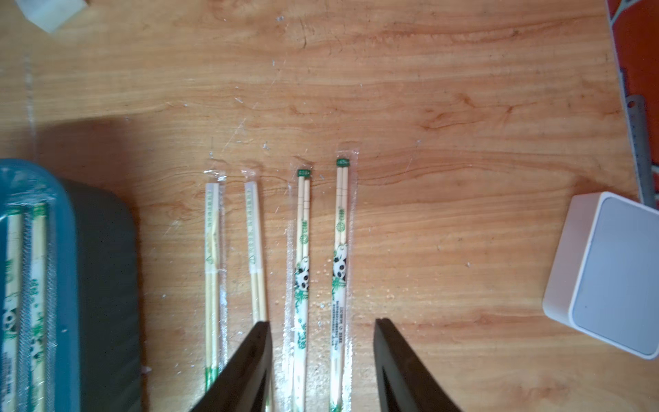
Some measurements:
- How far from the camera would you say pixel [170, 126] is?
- 219 millimetres.
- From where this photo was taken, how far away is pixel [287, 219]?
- 208 millimetres.
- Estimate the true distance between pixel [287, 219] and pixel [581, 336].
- 268 millimetres.
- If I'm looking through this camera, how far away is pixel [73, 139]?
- 220 millimetres.
